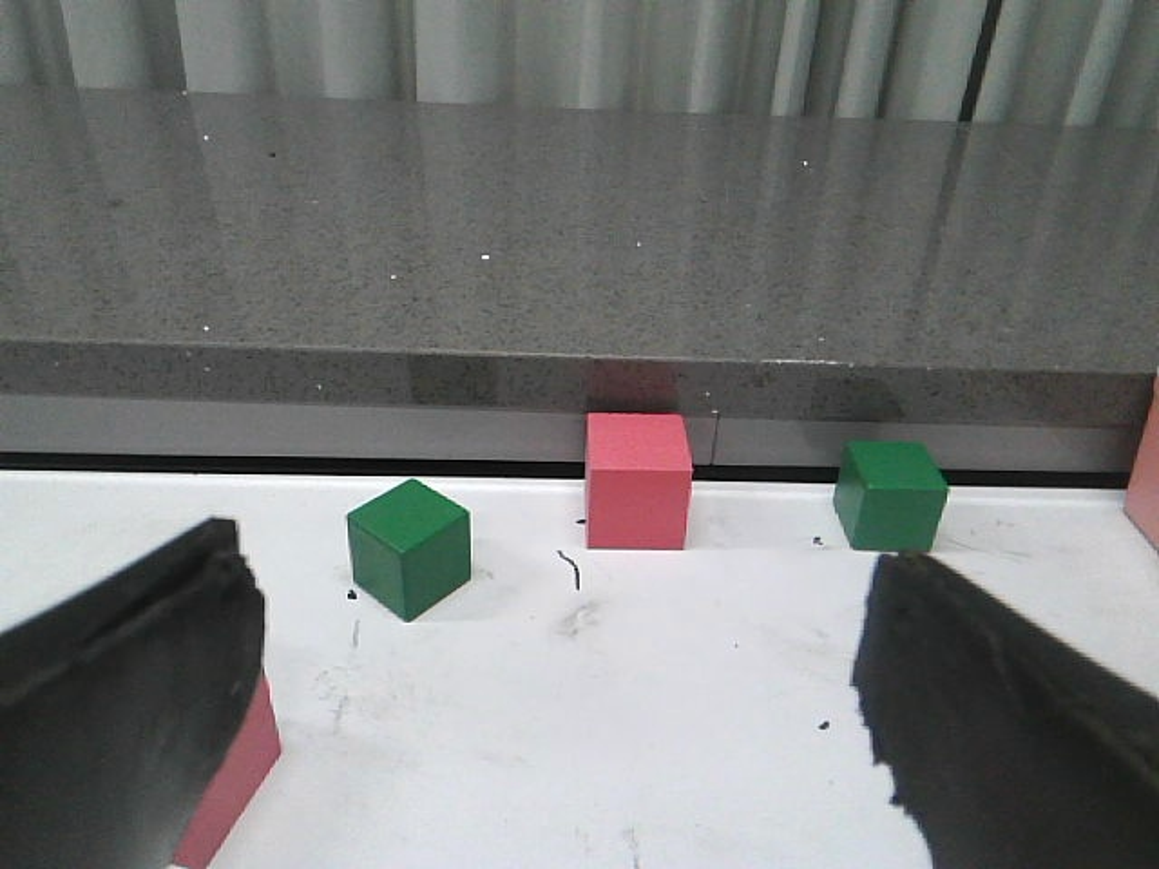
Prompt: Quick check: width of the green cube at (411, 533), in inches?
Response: approx. 2.9 in

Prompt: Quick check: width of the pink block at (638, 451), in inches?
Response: approx. 2.3 in

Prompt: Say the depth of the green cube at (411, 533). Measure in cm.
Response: approx. 46.5 cm

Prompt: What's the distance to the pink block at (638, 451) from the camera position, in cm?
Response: approx. 51.7 cm

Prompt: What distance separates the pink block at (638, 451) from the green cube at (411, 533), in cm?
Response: approx. 13.8 cm

